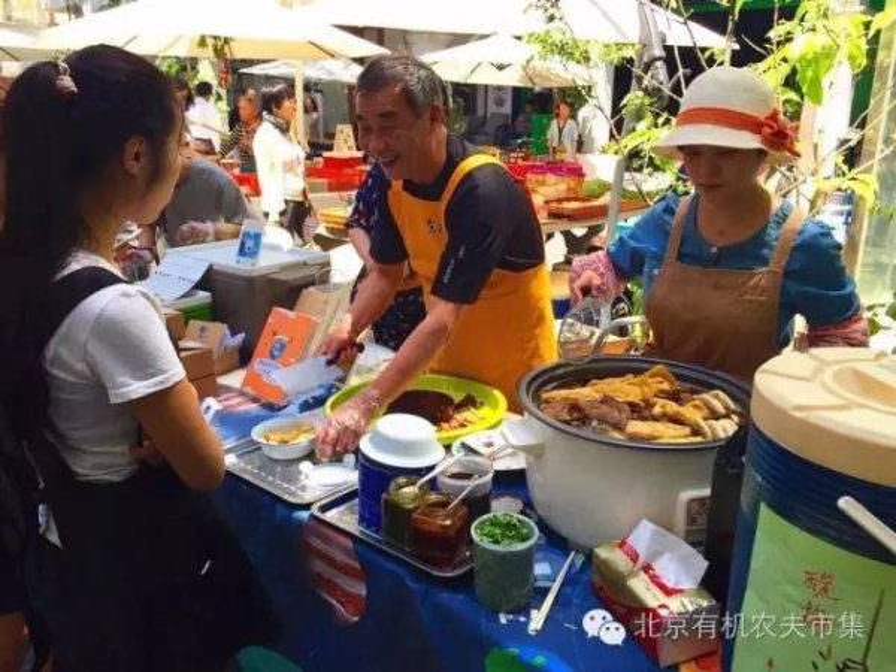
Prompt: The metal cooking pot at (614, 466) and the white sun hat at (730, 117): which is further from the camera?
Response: white sun hat

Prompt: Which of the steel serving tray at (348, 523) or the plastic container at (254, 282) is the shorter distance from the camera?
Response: steel serving tray

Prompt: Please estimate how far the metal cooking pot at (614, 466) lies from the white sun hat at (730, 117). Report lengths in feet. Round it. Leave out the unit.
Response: 3

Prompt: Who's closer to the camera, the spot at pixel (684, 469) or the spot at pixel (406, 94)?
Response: spot at pixel (684, 469)

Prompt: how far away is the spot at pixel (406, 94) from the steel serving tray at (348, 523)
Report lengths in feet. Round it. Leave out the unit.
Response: 3

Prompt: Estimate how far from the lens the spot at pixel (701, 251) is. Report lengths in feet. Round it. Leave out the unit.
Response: 9

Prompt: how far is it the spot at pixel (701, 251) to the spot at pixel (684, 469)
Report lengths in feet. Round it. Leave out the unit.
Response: 3

